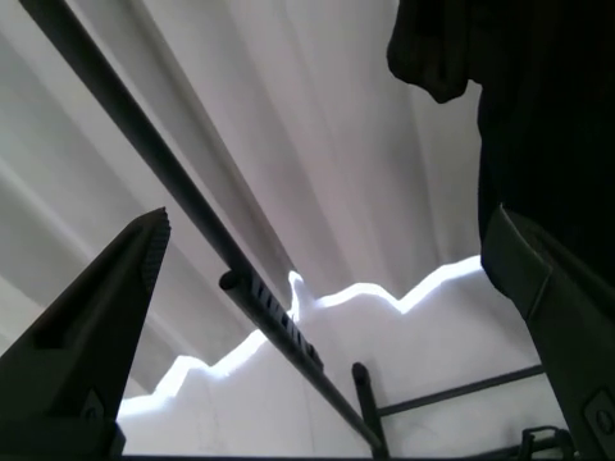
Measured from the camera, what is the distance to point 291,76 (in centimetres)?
74.6

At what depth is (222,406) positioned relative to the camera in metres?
1.104

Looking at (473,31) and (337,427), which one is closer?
(473,31)

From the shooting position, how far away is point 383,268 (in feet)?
3.808

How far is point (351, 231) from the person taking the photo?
1.075 m

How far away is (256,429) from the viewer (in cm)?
104.1

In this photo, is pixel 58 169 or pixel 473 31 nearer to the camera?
pixel 473 31

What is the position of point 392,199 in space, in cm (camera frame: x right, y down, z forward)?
(20.1, -7.3, 98.8)

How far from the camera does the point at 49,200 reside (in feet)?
2.667

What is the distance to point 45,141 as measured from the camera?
2.421 ft

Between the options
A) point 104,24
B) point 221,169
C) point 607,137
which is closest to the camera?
point 607,137

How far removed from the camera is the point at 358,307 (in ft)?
3.817

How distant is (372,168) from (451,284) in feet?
1.397

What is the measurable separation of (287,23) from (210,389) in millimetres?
941

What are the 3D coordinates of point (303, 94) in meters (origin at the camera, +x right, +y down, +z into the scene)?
(-0.008, -0.253, 0.775)

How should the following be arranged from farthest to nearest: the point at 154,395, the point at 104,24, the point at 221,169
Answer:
the point at 154,395
the point at 221,169
the point at 104,24

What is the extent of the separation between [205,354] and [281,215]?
50.2 centimetres

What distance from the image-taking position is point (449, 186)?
37.75 inches

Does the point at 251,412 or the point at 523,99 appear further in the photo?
the point at 251,412

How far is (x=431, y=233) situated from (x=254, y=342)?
577 mm

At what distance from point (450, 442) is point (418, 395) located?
0.118 metres

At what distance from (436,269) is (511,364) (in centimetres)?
29.9

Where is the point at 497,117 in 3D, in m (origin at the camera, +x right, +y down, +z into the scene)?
(0.209, -0.125, 0.462)
